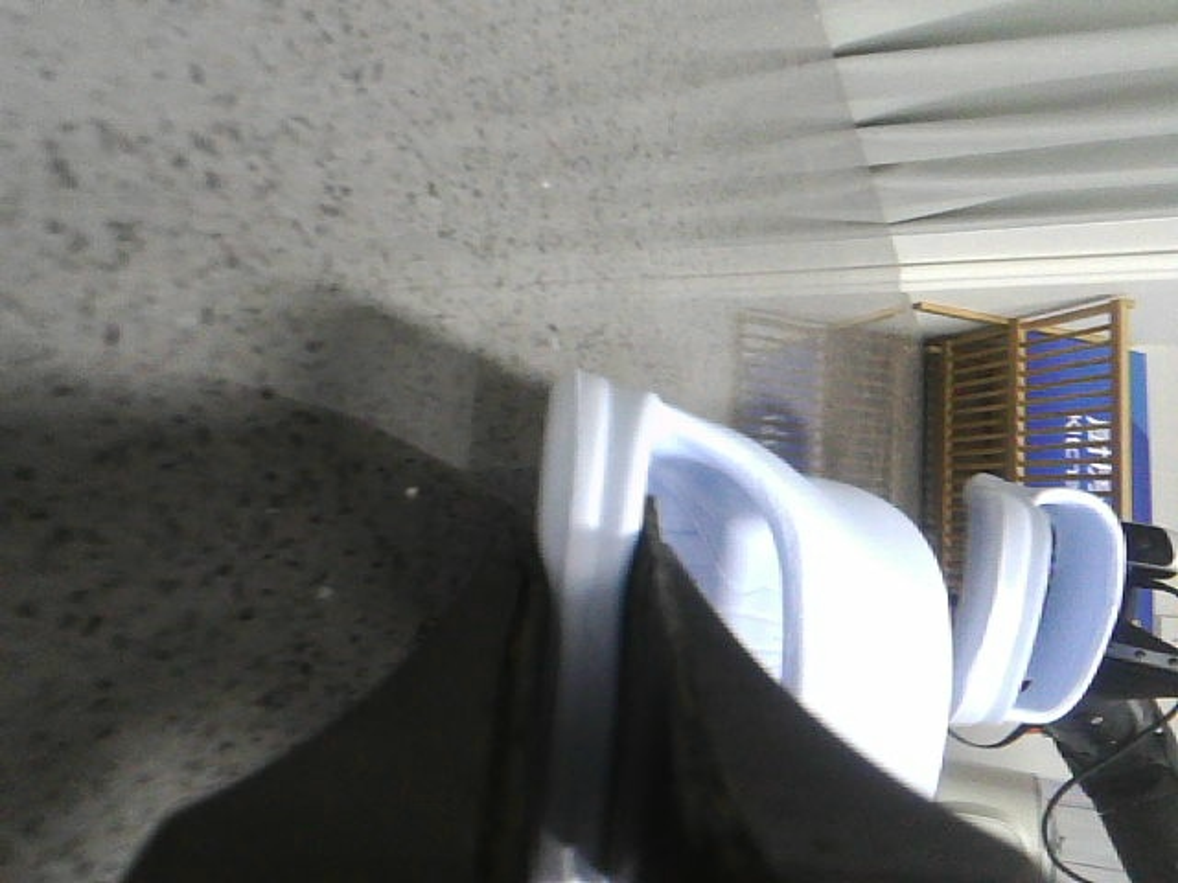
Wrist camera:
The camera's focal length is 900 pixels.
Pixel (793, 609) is 0.071 m above the counter.
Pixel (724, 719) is 0.083 m above the counter.
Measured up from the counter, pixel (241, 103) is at 0.000 m.
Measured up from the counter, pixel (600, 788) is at 0.060 m.
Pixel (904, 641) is 0.087 m above the counter.
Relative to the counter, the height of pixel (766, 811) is 0.089 m.
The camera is 0.103 m above the counter.
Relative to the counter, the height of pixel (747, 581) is 0.053 m.
